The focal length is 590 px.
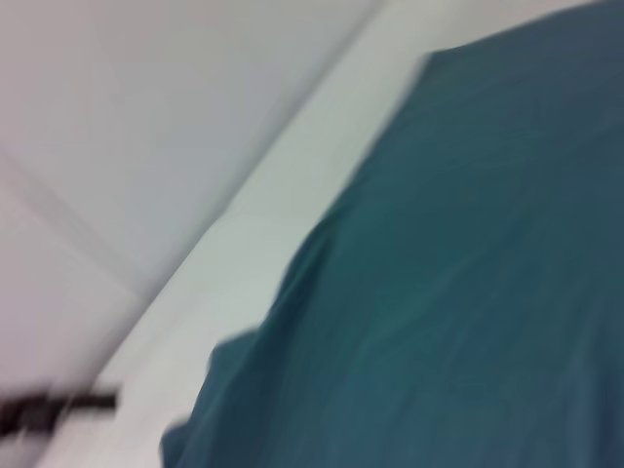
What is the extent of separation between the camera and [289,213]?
30.00 inches

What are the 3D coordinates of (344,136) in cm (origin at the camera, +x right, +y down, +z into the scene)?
(3.6, -13.6, 80.1)

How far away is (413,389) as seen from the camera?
0.43 meters

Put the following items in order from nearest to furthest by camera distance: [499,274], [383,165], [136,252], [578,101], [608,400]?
[608,400] → [499,274] → [578,101] → [383,165] → [136,252]

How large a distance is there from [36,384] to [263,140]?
0.52 metres

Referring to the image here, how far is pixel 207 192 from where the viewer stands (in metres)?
0.97

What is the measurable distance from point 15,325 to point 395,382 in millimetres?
581

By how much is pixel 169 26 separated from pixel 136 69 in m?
0.09

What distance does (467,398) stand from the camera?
396 mm

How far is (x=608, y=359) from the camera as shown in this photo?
0.35m

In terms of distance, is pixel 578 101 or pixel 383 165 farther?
pixel 383 165

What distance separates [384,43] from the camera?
933 mm

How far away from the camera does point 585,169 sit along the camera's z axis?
460 millimetres

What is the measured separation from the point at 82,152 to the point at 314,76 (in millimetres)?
422

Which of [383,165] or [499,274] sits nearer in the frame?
[499,274]

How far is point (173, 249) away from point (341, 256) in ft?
1.35

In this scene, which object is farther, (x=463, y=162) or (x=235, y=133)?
(x=235, y=133)

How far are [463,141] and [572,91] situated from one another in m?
0.11

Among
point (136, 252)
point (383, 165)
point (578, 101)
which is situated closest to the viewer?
point (578, 101)

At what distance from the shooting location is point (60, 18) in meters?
0.84

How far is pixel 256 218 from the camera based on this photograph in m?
0.82

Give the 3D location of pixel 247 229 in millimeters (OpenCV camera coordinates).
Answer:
(-98, -10, 817)

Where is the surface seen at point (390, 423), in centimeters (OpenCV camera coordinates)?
(5.2, 13.4, 42.7)
